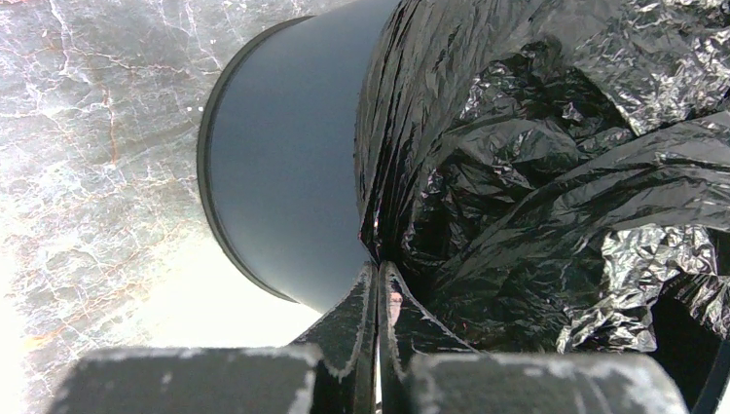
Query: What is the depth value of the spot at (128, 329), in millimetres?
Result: 271 mm
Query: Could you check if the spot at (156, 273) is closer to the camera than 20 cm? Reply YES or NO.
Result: NO
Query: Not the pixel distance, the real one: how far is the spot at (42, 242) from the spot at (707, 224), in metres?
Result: 0.30 m
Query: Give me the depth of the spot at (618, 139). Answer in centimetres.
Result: 10 cm
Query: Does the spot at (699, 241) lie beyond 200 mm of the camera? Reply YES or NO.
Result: NO
